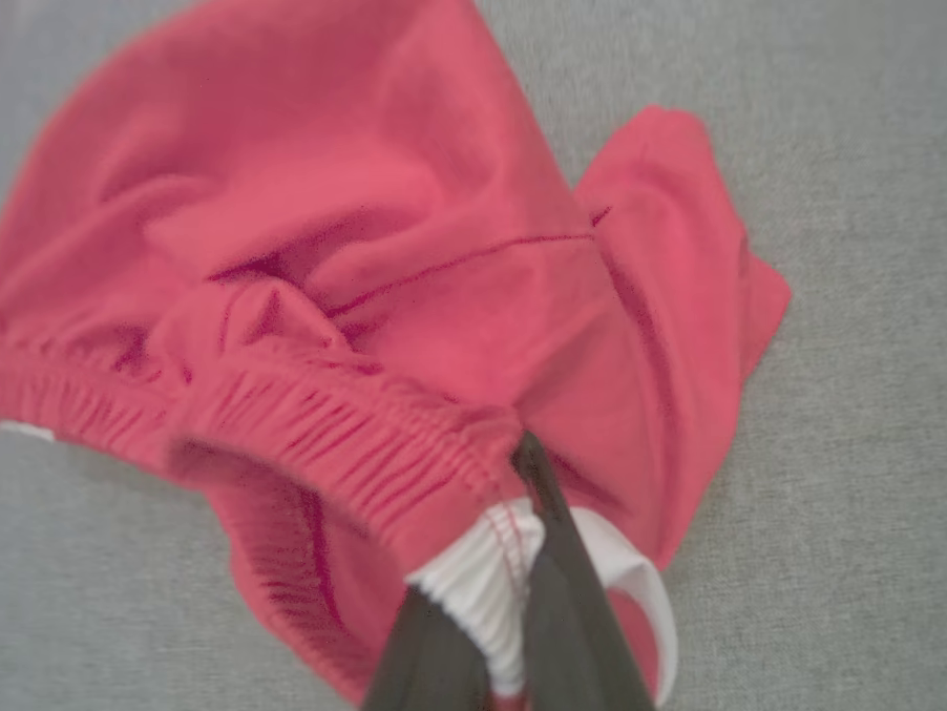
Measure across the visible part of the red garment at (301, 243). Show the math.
Actual span ≈ 19.4 cm
Edge pixels: (85, 81), (685, 531)
Span in the image = √((685 − 85)² + (531 − 81)²) = 750 px
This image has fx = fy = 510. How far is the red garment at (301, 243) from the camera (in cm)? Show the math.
Distance = focal length × actual span ÷ span in the image = 510 × 19.4 ÷ 750 = 13.2 cm
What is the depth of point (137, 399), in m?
0.132
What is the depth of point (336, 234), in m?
0.130
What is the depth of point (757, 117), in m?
0.167
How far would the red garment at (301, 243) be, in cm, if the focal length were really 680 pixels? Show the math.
Distance = focal length × actual span ÷ span in the image = 680 × 19.4 ÷ 750 = 17.6 cm
